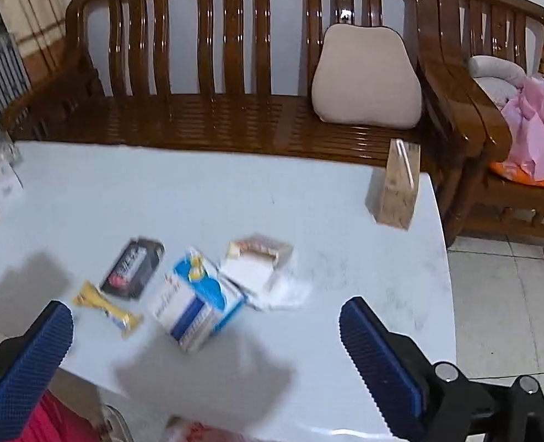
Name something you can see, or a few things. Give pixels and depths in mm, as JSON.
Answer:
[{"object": "wooden bench", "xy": [237, 76], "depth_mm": 1319}, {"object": "matching armchair", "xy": [470, 102], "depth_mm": 831}, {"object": "beige cushion", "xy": [366, 76], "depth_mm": 1088}]

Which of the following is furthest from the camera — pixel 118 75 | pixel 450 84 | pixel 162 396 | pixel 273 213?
pixel 118 75

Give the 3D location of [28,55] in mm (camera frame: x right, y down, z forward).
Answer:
(-1060, -754, 1100)

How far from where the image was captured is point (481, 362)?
0.827 m

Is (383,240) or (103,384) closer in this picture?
(103,384)

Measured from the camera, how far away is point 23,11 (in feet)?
3.209

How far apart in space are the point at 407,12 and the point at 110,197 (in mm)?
1303

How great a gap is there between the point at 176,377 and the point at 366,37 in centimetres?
123.1

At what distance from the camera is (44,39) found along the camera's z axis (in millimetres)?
1126

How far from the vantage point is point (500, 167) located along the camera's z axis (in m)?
0.855

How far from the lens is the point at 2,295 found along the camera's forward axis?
0.410m

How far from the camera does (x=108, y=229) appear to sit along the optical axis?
0.517 m

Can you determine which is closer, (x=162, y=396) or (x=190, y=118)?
(x=162, y=396)

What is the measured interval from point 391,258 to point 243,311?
0.731 ft

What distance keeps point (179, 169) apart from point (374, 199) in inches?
14.31

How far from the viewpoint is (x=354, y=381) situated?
34.8 cm

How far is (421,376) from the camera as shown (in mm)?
77

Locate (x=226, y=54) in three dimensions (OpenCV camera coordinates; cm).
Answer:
(-16.6, -68.8, 127.6)
